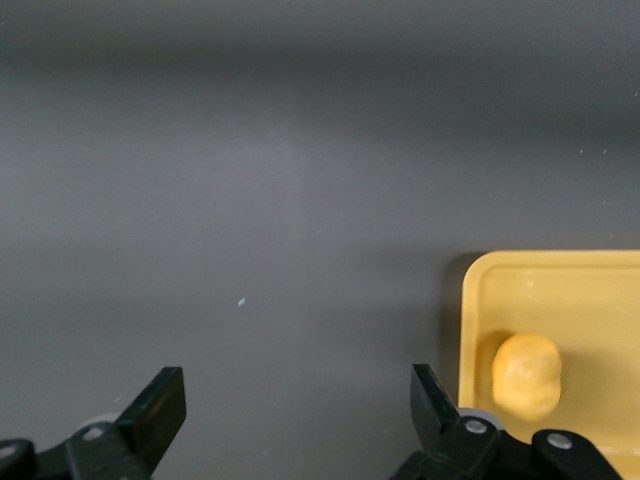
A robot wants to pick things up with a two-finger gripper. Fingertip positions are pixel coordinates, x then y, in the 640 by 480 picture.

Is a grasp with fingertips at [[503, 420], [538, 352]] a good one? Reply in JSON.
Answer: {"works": false, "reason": "finger_hits_object"}

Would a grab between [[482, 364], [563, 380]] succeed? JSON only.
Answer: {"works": true}

